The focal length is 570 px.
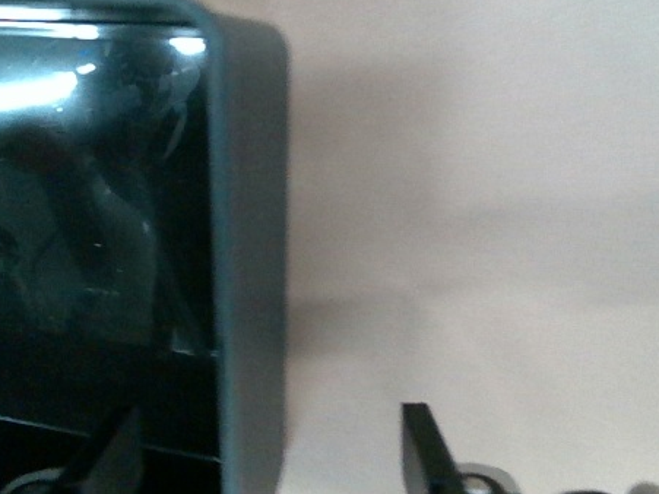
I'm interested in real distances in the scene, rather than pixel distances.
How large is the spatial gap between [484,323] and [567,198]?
2.46 inches

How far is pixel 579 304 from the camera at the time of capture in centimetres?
23.2

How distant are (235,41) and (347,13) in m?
0.090

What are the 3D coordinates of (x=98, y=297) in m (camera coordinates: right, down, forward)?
(-0.105, 0.023, 0.253)

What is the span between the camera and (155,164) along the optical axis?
224mm

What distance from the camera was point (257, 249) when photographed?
169mm

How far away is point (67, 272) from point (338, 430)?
147mm

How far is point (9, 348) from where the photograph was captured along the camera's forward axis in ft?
0.893

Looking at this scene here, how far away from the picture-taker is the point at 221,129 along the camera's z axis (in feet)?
0.368

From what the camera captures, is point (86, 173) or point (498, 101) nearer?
point (498, 101)

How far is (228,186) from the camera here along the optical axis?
12.2 cm

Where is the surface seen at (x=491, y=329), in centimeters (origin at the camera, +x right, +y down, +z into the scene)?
(6.8, 3.5, 24.3)

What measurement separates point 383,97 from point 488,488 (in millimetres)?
145

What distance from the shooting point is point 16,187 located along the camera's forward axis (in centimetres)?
23.8

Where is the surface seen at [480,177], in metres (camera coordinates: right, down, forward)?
(0.058, -0.027, 0.219)

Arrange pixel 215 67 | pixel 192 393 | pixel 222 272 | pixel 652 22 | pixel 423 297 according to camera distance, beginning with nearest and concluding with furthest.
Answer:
pixel 215 67, pixel 222 272, pixel 652 22, pixel 423 297, pixel 192 393

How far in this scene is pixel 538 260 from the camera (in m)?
0.228

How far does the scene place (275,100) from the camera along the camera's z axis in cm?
19.3

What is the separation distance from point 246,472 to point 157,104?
137 mm

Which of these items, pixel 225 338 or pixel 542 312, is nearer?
pixel 225 338

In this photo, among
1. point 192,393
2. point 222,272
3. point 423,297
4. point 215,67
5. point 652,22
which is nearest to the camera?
point 215,67

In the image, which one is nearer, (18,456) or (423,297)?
(423,297)

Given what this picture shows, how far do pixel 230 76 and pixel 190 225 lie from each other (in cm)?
12.7
